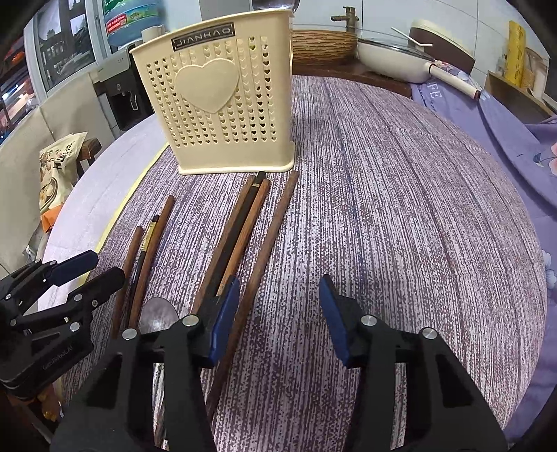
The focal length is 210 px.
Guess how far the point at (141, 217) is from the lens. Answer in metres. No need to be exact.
0.19 m
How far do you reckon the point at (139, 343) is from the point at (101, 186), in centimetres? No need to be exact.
30 cm
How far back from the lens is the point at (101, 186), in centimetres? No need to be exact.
24 cm
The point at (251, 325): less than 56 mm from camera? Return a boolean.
false
